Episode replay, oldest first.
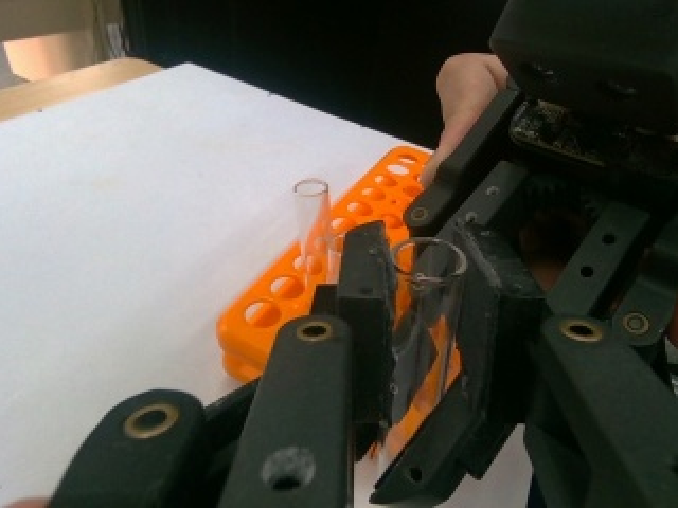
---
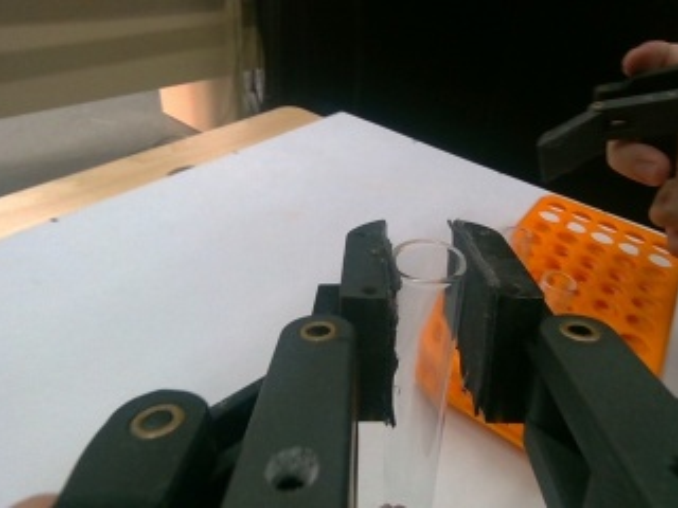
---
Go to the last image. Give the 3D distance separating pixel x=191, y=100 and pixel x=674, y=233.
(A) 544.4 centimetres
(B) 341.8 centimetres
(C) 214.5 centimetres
(C) 214.5 centimetres

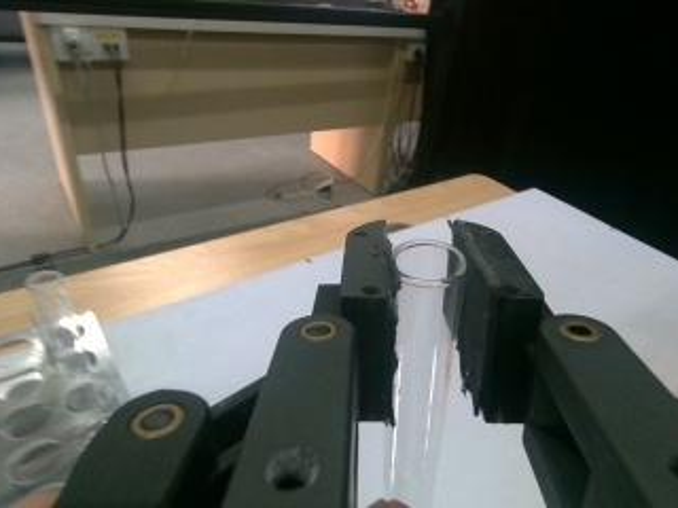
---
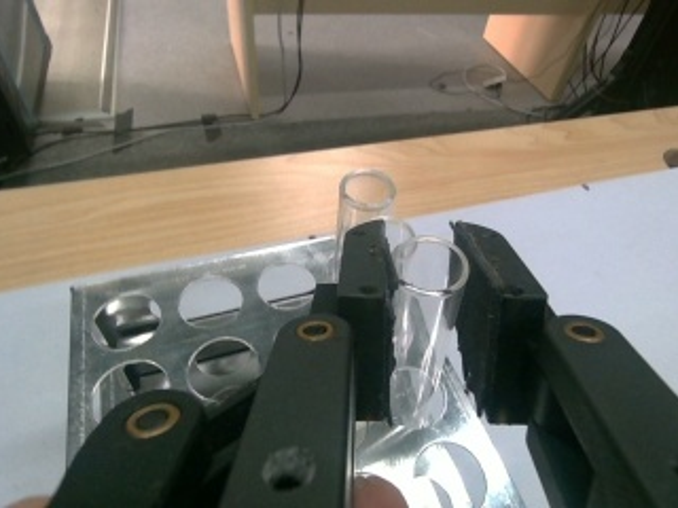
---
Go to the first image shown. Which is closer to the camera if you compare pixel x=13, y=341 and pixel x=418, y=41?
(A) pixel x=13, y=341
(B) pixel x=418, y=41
(A) pixel x=13, y=341

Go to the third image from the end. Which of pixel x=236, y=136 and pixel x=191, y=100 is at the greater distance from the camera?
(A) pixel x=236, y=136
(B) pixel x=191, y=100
(B) pixel x=191, y=100

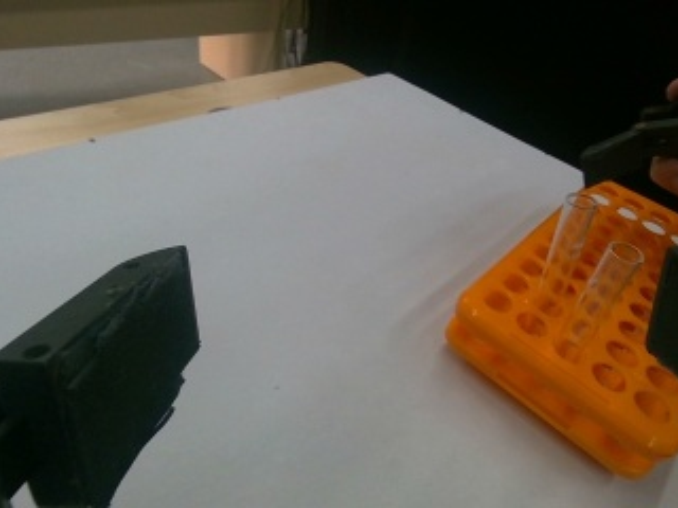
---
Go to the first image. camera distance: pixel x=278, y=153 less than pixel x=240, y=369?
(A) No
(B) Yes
(A) No

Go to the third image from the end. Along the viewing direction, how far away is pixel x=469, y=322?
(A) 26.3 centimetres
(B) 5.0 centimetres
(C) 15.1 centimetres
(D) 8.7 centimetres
(D) 8.7 centimetres

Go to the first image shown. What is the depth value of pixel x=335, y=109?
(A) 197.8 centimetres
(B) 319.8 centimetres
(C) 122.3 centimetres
(C) 122.3 centimetres

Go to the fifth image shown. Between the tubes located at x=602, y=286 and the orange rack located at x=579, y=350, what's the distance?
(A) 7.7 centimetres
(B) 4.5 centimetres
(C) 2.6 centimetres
(B) 4.5 centimetres

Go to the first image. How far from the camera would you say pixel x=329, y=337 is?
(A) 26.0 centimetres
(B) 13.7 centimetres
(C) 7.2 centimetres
(C) 7.2 centimetres

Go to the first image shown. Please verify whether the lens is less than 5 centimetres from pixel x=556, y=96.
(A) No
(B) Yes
(A) No

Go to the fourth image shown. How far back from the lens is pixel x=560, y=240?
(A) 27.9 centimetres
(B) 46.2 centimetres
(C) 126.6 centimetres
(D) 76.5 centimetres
(A) 27.9 centimetres

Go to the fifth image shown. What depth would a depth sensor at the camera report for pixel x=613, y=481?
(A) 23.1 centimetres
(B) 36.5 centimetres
(A) 23.1 centimetres

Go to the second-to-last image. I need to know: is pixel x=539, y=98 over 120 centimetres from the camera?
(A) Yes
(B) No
(A) Yes

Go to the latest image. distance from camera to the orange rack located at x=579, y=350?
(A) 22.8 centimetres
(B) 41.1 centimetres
(A) 22.8 centimetres

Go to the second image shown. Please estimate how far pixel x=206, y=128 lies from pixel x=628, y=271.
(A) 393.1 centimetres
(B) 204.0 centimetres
(B) 204.0 centimetres

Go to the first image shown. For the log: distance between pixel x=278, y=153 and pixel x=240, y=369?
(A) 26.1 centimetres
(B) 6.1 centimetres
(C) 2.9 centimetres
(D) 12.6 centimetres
(A) 26.1 centimetres

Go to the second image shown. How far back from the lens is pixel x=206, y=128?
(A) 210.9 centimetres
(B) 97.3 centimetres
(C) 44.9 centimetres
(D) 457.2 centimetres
(A) 210.9 centimetres

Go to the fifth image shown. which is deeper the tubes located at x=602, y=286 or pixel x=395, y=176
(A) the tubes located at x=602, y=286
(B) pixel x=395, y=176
(B) pixel x=395, y=176

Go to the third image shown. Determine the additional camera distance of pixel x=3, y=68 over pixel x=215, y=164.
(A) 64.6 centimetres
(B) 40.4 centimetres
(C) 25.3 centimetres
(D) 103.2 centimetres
(D) 103.2 centimetres

